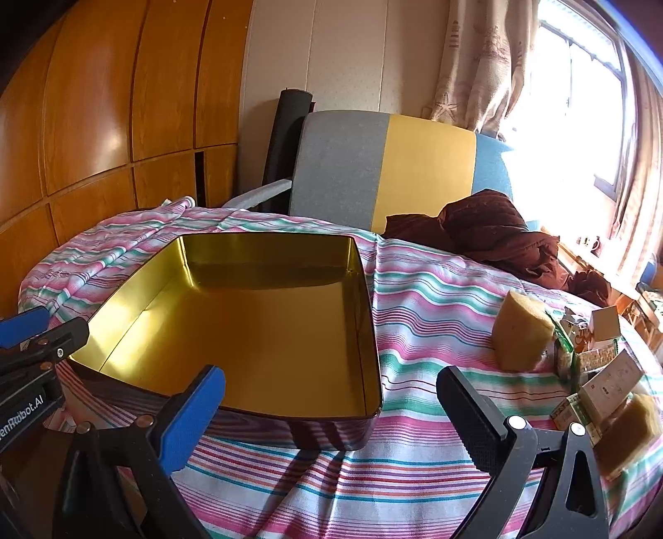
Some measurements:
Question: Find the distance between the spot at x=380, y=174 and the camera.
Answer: 36.6 inches.

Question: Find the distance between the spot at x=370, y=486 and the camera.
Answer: 5.3 inches.

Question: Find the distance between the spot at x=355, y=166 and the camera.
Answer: 37.3 inches.

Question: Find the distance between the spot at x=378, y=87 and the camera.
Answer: 37.3 inches.

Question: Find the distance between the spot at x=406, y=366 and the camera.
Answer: 9.0 inches.

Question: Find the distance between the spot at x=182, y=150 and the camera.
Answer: 34.9 inches.

